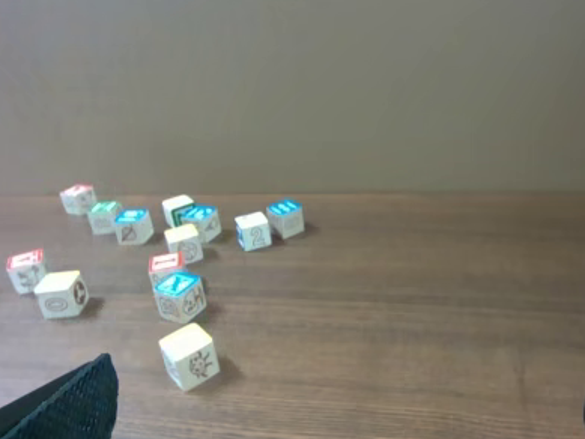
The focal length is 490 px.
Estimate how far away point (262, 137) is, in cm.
63.6
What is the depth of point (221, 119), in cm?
63.0
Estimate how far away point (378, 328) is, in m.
0.394
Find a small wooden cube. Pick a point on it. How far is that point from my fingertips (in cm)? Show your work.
Where the fingertips would meet: at (351, 386), depth ≈ 9.5 cm
Small wooden cube: at (60, 289), depth ≈ 42.6 cm
Forward = object depth − fingertip depth = 42.6 − 9.5 = 33.1 cm
Right of the fingertips ≈ -25.6 cm
Down from the fingertips ≈ 3.7 cm
Total distance = √(forward² + right² + down²) = √(33.1² + (-25.6)² + 3.7²) = 42.0 cm
